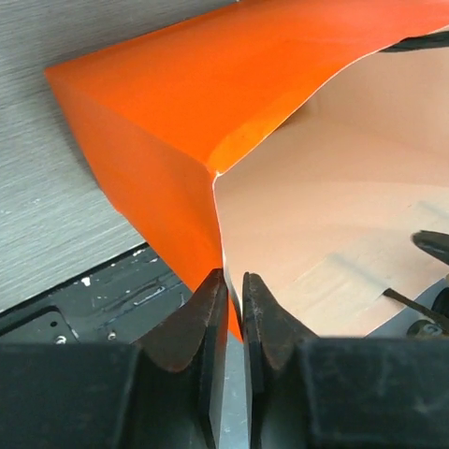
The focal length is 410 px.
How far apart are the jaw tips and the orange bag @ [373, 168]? 19.5 cm
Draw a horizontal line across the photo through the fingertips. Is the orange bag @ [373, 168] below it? no
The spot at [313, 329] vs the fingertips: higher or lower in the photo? lower
